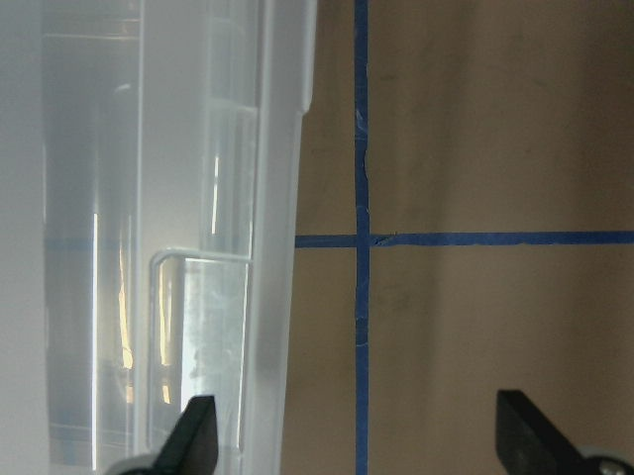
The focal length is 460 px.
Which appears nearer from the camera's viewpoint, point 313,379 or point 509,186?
point 509,186

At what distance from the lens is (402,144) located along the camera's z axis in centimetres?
34.2

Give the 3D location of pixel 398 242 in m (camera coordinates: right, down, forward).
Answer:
(0.061, 0.004, 0.354)

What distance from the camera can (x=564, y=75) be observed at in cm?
33.3

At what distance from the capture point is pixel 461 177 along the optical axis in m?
0.345

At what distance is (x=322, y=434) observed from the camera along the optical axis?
14.95 inches

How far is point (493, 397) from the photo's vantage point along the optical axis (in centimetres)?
37.2

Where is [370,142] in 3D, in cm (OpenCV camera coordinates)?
(3.9, -7.0, 34.3)

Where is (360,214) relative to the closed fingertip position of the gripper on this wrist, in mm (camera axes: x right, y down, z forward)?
(19, -75, 191)

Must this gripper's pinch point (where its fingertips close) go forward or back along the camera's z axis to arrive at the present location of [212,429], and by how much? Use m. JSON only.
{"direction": "back", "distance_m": 0.020}

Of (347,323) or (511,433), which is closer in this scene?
(511,433)

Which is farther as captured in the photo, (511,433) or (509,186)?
(509,186)

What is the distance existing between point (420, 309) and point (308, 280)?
0.091 m

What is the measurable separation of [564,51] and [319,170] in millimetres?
196

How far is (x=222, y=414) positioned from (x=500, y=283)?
22.8 centimetres

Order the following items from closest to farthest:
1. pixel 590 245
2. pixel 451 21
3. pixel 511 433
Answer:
1. pixel 511 433
2. pixel 451 21
3. pixel 590 245

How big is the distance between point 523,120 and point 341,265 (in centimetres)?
17.2

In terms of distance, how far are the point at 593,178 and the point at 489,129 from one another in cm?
8.7

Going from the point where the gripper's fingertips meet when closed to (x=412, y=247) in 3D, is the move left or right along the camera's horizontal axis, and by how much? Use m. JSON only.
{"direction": "right", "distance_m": 0.060}

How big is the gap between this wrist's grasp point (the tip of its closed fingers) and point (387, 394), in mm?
228

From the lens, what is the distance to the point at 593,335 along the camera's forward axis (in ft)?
1.189

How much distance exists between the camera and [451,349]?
36.6cm

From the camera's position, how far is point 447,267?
0.356 metres

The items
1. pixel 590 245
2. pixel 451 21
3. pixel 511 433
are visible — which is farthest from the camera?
pixel 590 245

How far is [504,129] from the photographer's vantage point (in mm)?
339

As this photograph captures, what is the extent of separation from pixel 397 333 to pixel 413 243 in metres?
0.073

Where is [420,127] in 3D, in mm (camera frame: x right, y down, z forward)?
(75, -82, 340)
